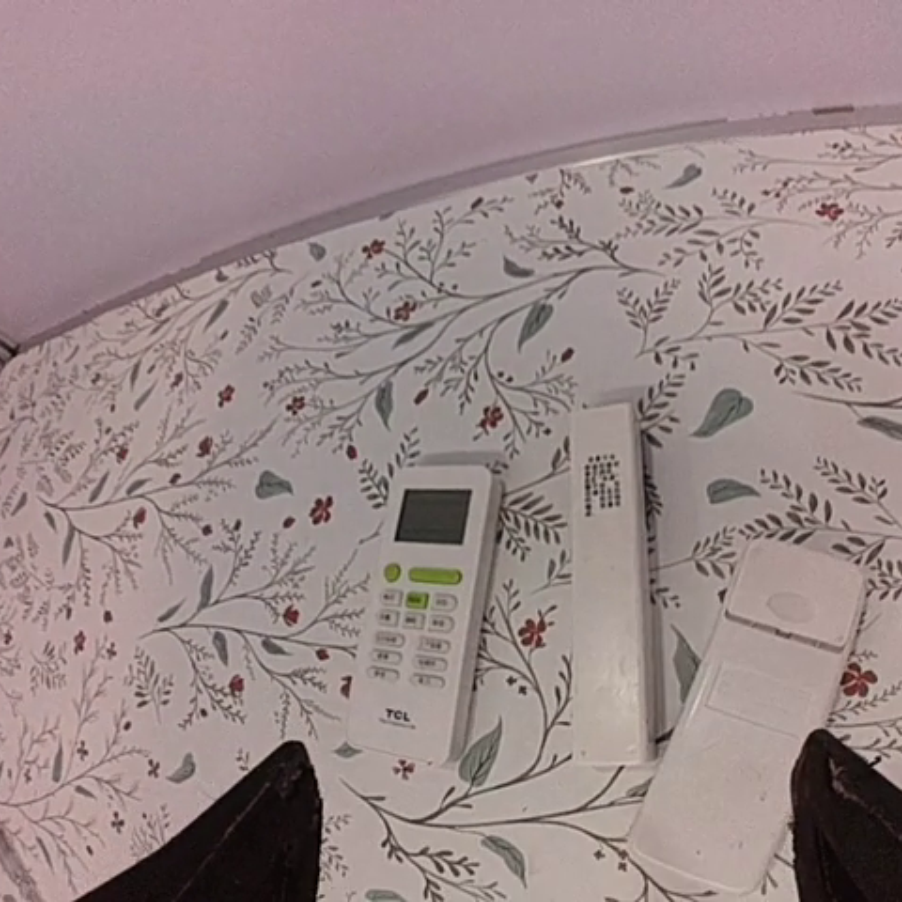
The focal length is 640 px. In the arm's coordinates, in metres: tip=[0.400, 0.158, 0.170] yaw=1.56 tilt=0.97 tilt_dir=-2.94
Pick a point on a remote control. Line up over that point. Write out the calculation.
Remote control: pixel (611, 609)
Spot straight below the gripper: (673, 763)
Gap right in the picture ≈ -0.019 m
Gap up in the picture ≈ 0.061 m
Picture right, in the arm's axes = (cos(yaw), sin(yaw)) = (cos(1.56), sin(1.56)) = (0.011, 1.000)
Picture up, in the arm's axes = (-sin(yaw), cos(yaw)) = (-1.000, 0.011)
Move = gap right × picture right + gap up × picture up = -0.019 × (0.011, 1.000) + 0.061 × (-1.000, 0.011) = (-0.061, -0.018) m
Target = tip + move = (0.400, 0.158) + (-0.061, -0.018) = (0.339, 0.140) m
Length of the move = √((-0.061)² + (-0.018)²) = 0.064 m
Lined up before the move (within 0.02 m)? 0.064 ≥ 0.02, so no
